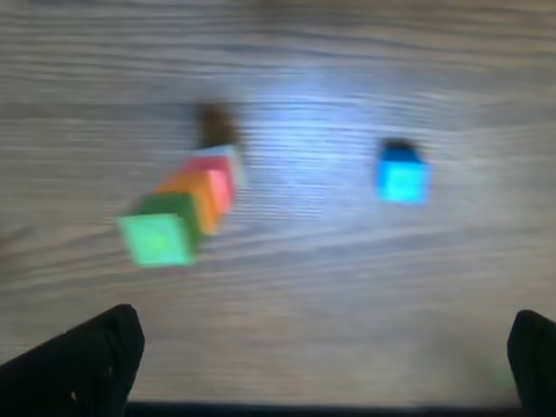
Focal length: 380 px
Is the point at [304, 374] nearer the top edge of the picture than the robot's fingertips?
No
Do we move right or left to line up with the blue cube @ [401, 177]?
Right
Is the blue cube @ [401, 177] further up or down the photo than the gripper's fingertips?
Up
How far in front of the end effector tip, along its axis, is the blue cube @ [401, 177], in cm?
14.4 cm
